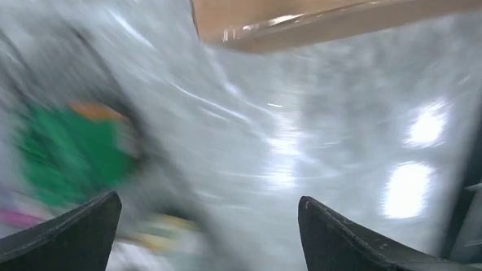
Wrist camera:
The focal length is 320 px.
What is the projected distance from the fingertips to the box at <247, 9> along the approach direction? Ignoring sideways offset, the box at <247, 9> is ahead of the fingertips along the tool axis by 11.9 cm.
lateral delta fingertips to the box at <247, 9> The side offset from the fingertips to the box at <247, 9> works out to 2.1 cm to the right.
